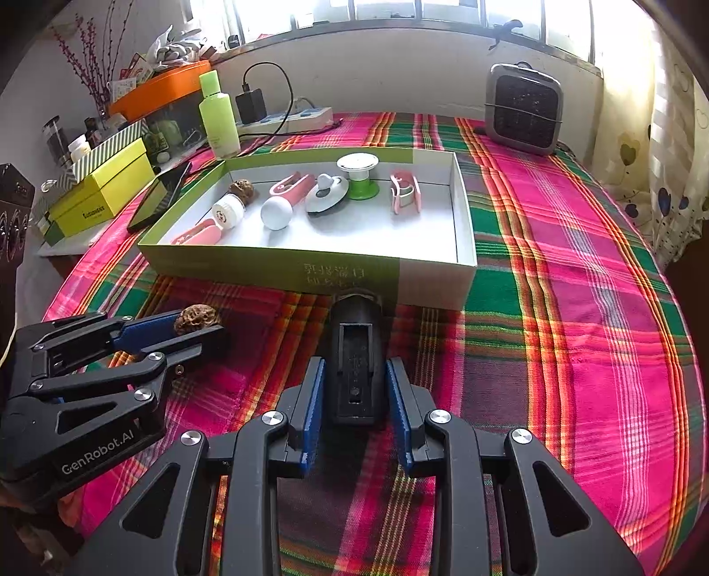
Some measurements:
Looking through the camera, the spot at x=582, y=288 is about 14.3 cm away.
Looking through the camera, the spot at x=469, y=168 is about 25.5 cm away.
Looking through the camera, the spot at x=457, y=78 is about 40.2 cm away.
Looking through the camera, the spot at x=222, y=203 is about 19.9 cm away.
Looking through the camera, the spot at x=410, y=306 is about 15.0 cm away.
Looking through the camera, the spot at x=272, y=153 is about 24.0 cm away.
